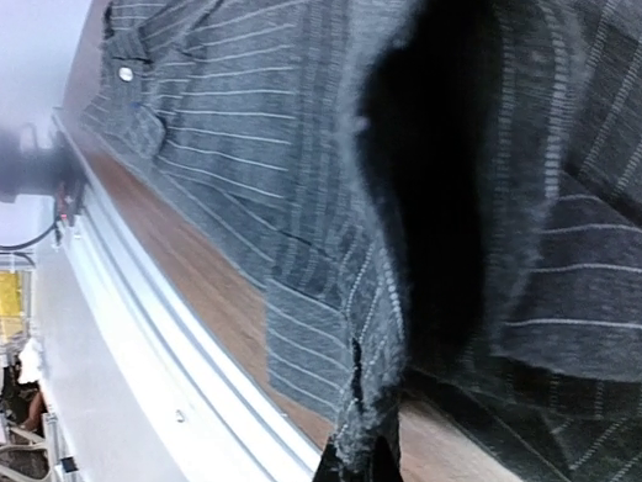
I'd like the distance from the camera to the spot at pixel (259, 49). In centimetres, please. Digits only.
20.0
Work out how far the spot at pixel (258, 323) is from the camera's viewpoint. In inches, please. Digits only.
8.5
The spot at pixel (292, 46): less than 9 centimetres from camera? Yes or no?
No
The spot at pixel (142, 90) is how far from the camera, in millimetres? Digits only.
291
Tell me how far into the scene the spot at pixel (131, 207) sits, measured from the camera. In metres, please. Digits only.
0.331
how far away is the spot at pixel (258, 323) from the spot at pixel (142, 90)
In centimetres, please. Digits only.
20.6
